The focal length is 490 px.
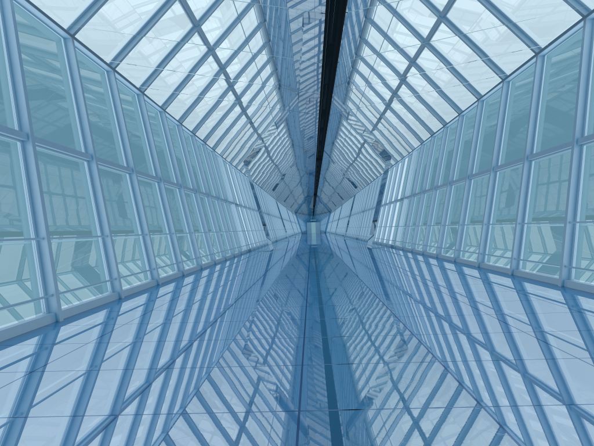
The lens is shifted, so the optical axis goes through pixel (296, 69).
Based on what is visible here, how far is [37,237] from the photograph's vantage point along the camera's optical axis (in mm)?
6108

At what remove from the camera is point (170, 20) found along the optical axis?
7430 millimetres

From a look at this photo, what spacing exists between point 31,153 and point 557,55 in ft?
128

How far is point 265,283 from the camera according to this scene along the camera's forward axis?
30.6ft

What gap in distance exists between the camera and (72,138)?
33.1 meters

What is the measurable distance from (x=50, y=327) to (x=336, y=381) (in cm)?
378

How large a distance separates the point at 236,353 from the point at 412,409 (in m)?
1.80

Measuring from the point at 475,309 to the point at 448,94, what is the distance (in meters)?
7.67

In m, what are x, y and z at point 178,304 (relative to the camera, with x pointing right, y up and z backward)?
(-1.67, -3.30, -6.93)

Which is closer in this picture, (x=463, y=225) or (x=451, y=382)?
(x=451, y=382)

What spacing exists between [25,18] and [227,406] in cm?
4571

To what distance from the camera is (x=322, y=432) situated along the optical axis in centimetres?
242

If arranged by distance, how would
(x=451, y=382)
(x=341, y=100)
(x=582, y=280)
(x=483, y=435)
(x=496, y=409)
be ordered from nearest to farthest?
(x=483, y=435) → (x=496, y=409) → (x=451, y=382) → (x=341, y=100) → (x=582, y=280)

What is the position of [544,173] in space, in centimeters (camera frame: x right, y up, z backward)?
(1522, -639, -3015)

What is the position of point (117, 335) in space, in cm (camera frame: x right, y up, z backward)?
(-179, -265, -490)

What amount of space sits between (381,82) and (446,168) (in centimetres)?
2307

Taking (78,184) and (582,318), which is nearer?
(582,318)

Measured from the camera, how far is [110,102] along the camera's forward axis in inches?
1328

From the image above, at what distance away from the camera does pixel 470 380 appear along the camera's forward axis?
3.16 meters

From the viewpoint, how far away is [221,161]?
79.6 ft

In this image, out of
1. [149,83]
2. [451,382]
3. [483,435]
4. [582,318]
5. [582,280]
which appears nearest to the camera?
[483,435]

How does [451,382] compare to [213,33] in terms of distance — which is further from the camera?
[213,33]

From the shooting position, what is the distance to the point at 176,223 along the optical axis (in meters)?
25.1
